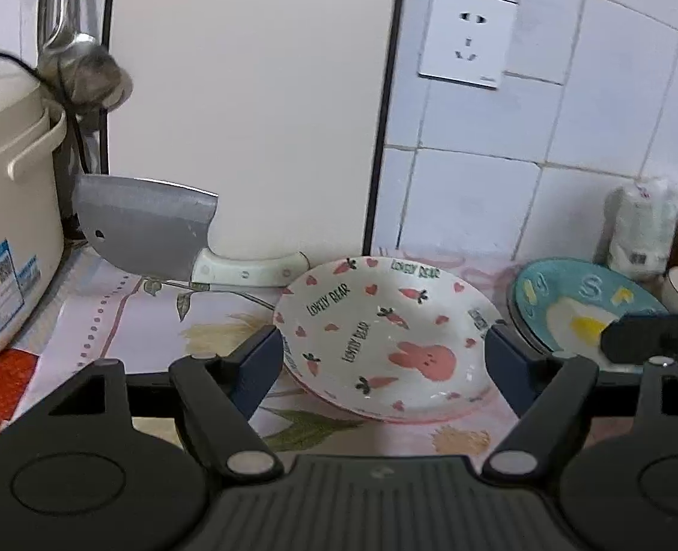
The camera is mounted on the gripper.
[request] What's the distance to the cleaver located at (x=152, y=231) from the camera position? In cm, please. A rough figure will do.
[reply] ~42 cm
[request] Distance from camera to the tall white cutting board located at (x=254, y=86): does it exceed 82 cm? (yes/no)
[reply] no
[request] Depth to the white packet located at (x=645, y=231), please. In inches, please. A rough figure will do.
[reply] ~18 in
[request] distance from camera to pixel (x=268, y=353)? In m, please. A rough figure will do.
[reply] ~0.13 m
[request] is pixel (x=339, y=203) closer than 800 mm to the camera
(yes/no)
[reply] yes
